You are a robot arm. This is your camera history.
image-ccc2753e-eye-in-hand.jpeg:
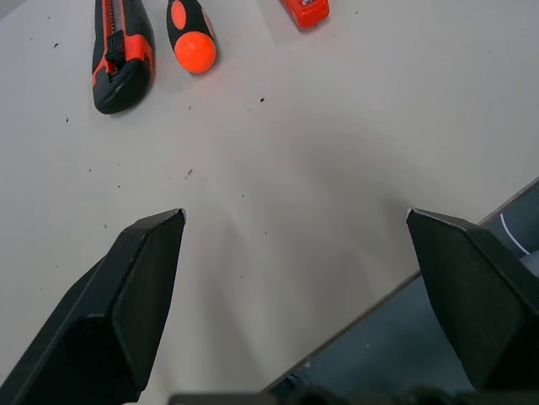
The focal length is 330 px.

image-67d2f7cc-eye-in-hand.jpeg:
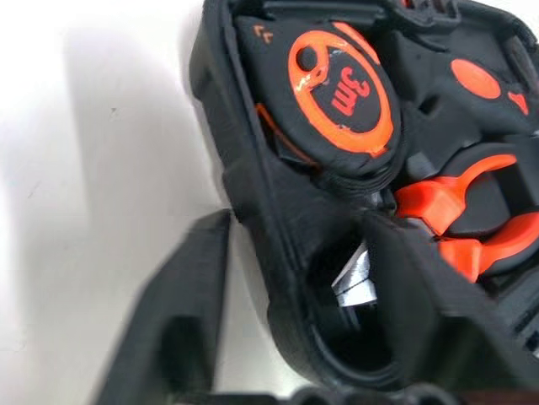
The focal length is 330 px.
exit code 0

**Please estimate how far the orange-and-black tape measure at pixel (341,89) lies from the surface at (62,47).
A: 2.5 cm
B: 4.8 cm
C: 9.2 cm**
C

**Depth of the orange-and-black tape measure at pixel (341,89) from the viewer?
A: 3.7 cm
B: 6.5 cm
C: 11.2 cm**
C

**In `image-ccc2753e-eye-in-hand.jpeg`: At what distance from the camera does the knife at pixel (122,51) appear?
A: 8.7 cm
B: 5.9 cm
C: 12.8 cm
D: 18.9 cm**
D

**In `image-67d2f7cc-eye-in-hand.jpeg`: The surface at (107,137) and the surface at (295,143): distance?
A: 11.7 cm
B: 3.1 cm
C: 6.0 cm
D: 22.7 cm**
C

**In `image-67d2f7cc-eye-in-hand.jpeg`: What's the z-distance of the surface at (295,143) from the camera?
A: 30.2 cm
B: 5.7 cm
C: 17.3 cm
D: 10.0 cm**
D

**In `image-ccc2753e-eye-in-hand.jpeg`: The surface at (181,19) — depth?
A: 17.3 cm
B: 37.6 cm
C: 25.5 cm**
A

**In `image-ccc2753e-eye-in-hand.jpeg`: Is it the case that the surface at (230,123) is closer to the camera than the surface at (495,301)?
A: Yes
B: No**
B

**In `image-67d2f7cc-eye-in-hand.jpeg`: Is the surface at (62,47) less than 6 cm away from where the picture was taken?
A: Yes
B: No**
B

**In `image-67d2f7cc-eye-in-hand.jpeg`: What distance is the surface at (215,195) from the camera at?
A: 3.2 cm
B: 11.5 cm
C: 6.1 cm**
B

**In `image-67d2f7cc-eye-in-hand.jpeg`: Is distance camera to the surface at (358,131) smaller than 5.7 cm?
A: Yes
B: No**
B

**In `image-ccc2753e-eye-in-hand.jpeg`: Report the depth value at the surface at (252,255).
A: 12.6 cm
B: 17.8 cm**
A

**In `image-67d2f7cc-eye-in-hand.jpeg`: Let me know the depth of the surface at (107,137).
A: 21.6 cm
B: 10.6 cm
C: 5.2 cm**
B

